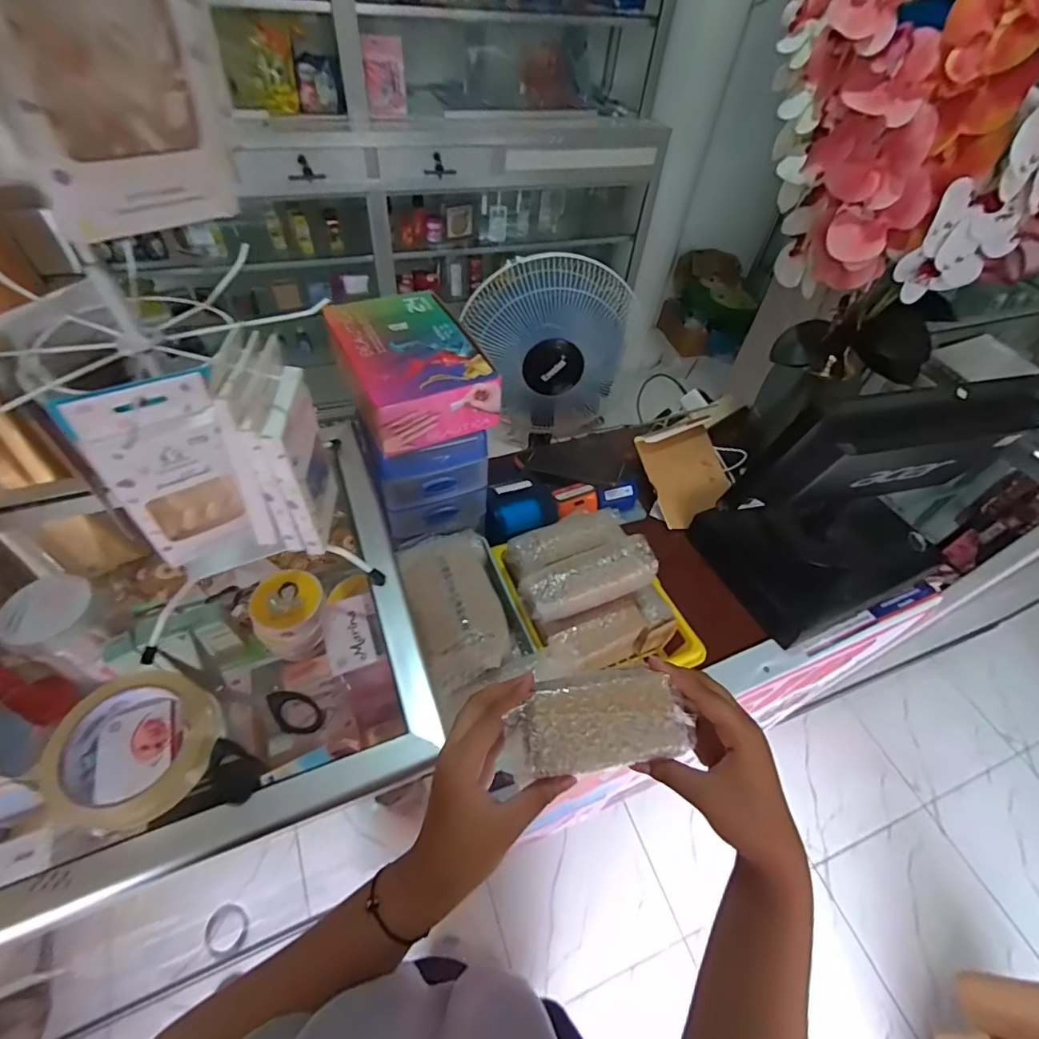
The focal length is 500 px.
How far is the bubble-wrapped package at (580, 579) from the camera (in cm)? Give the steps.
Endpoints: (527, 604), (653, 555)
Real span ≈ 16.4 cm
Apparent span = √((653 − 527)² + (604 − 555)²) = 135 px
Distance from the camera = focal length × real span / apparent span = 500 × 16.4 / 135 = 60.7 cm
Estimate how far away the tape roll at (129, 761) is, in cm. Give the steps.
Endpoints: (42, 751), (213, 751)
Real span ≈ 12.2 cm
Apparent span = 213 − 42 = 171 px
Distance from the camera = focal length × real span / apparent span = 500 × 12.2 / 171 = 35.7 cm
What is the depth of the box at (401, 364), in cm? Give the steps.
Endpoints: (390, 296), (440, 445)
Real span ≈ 18.3 cm
Apparent span = √((440 − 390)² + (445 − 296)²) = 157 px
Distance from the camera = focal length × real span / apparent span = 500 × 18.3 / 157 = 58.3 cm
